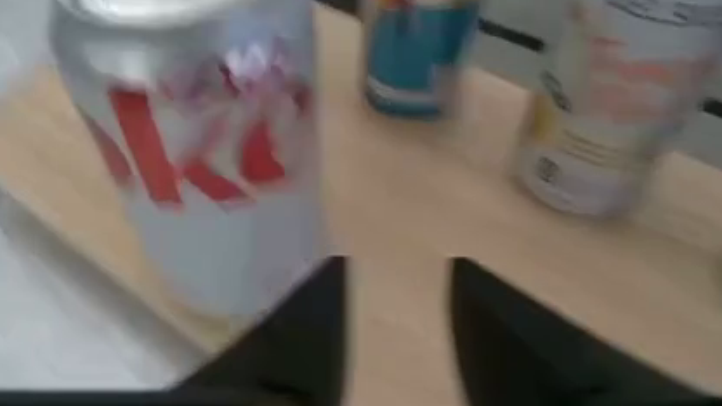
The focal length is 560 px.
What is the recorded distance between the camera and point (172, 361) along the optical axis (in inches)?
9.74

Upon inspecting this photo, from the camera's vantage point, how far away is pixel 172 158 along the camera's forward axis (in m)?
0.14

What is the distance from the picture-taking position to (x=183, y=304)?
0.697 feet

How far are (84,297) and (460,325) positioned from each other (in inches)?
9.02

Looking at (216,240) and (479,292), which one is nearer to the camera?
(479,292)

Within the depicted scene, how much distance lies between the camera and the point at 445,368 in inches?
7.88

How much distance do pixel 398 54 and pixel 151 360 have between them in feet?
0.56

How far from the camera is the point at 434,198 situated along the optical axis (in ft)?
0.82

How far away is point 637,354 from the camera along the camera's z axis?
0.674 ft

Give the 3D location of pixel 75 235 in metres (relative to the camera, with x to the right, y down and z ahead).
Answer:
(-0.120, 0.013, 0.232)

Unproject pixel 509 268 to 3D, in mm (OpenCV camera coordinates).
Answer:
(59, 26, 227)

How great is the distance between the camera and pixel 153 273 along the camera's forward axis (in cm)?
22.1

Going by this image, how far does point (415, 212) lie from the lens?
244 mm

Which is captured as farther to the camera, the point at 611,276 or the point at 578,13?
the point at 611,276

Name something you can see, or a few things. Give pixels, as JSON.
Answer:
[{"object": "cola can", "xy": [202, 130]}]

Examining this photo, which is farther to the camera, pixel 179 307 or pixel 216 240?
pixel 179 307

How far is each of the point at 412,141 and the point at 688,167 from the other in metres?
0.13
